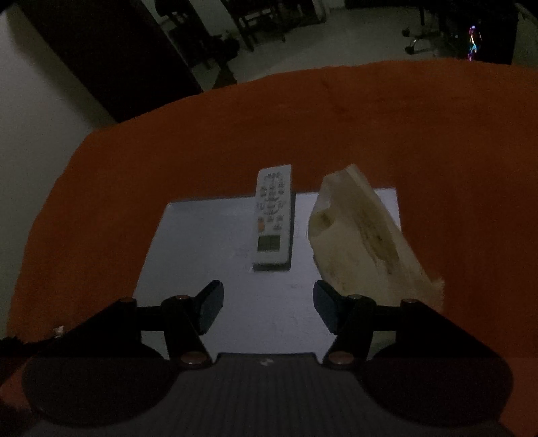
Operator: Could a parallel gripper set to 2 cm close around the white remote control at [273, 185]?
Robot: No.
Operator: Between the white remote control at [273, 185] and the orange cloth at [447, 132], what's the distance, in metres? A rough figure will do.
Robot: Roughly 0.29 m in a straight line.
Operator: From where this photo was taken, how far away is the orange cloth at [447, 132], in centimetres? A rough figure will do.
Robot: Depth: 31 cm.
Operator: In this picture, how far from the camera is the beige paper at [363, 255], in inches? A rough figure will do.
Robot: 8 in or so.
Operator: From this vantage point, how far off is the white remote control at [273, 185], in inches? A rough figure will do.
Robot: 12 in.
